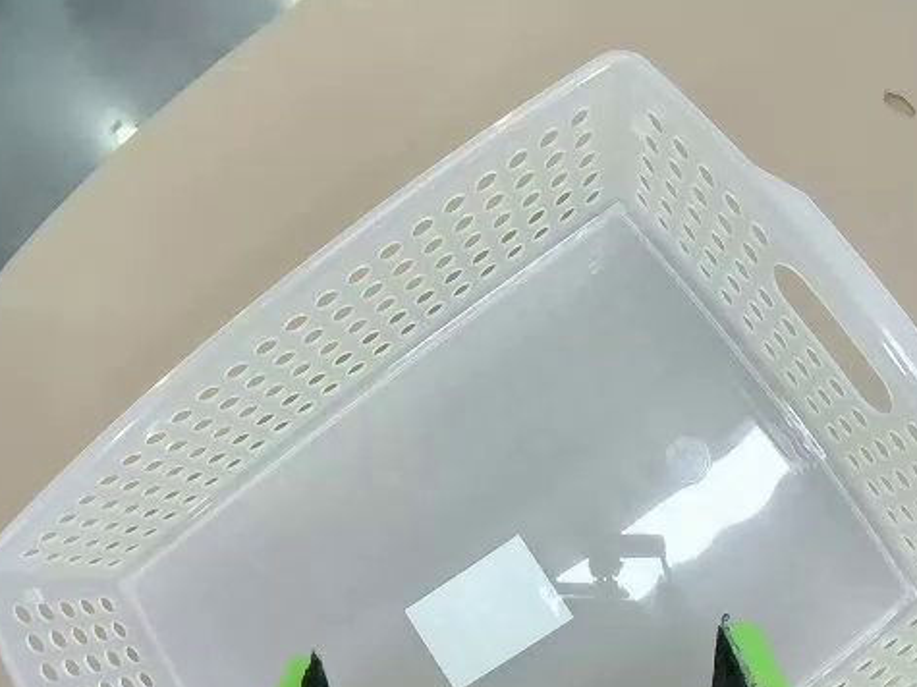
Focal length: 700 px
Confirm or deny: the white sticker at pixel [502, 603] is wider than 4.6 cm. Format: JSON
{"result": false}
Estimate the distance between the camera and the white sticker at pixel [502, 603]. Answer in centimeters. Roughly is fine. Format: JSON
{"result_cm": 24}
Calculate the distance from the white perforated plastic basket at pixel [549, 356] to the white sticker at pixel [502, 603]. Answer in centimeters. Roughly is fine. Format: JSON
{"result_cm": 9}
